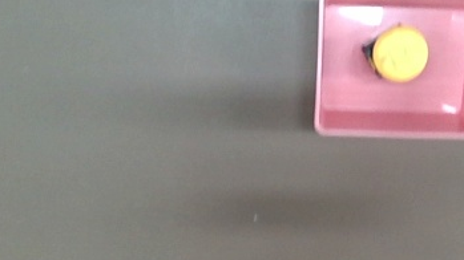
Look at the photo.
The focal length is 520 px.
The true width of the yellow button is 4.0 cm.
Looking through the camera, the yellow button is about 36.4 cm away.
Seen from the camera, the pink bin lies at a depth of 41.1 cm.
